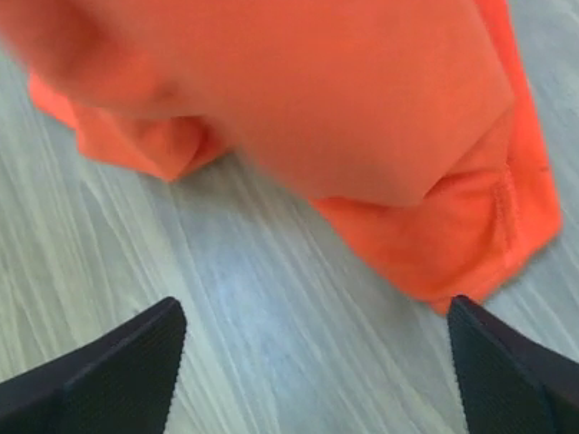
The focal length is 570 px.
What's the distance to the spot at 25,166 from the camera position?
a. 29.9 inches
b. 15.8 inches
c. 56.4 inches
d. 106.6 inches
b. 15.8 inches
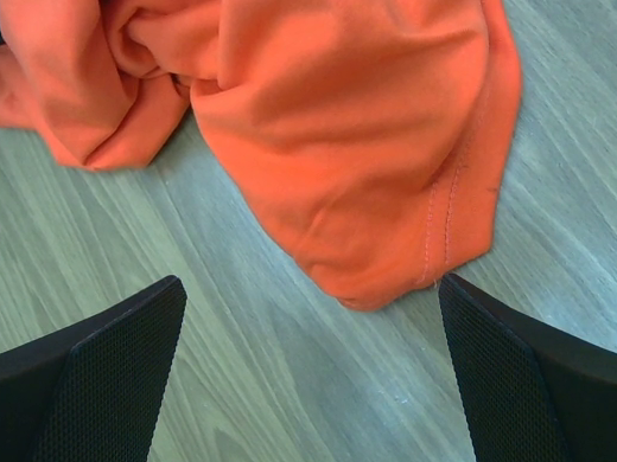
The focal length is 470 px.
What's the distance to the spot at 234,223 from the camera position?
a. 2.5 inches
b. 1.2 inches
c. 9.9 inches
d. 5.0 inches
c. 9.9 inches
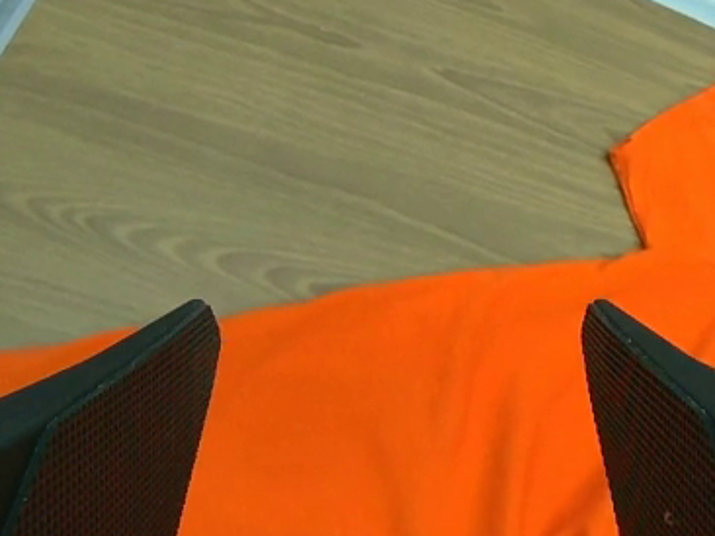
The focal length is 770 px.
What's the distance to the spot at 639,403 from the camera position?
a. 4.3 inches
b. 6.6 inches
a. 4.3 inches
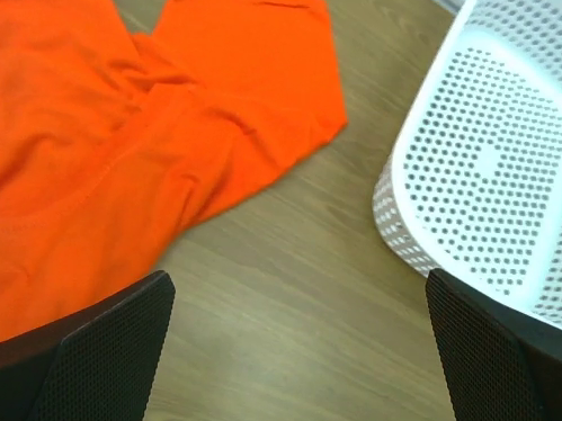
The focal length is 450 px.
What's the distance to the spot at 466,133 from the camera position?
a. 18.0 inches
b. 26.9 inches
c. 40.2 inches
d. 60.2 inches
a. 18.0 inches
